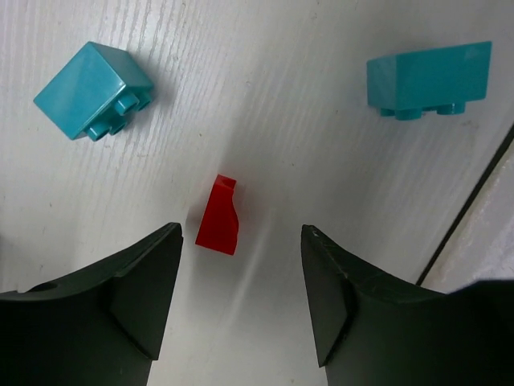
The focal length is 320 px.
distance from camera to the glossy plastic red brick? Round it. Reply in plain English. Answer: About 15 cm from the camera.
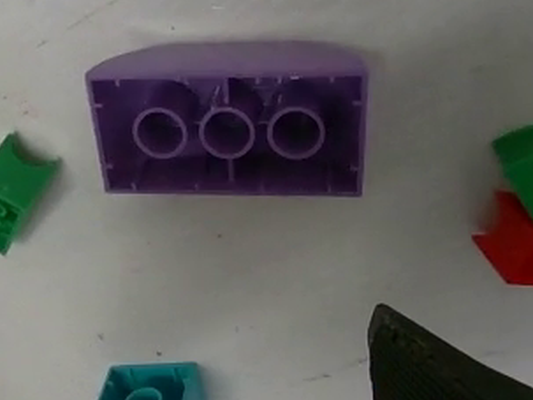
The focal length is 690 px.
distance from camera to the purple lego? Round it. Reply in plain English. Answer: About 16 cm from the camera.
